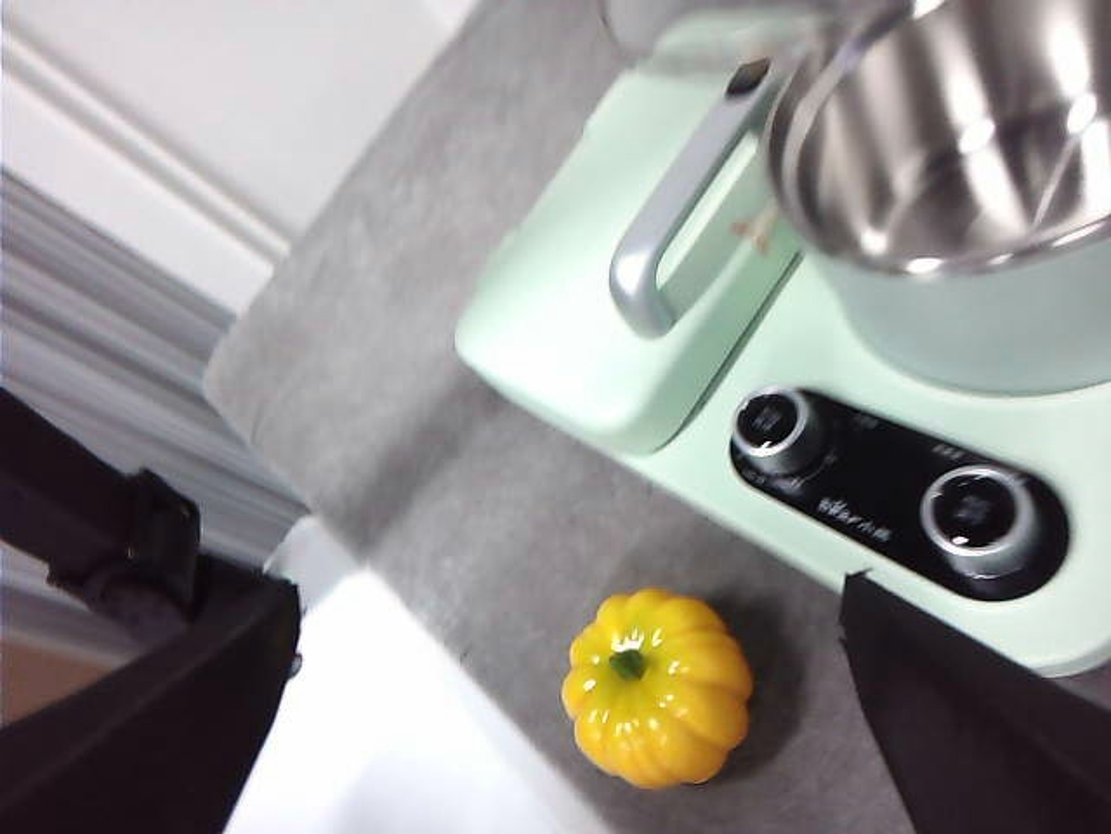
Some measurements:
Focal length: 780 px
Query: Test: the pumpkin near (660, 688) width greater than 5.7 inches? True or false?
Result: false
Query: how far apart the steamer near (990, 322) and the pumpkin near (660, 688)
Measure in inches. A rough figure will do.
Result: 7
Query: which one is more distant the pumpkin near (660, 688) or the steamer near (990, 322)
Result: pumpkin
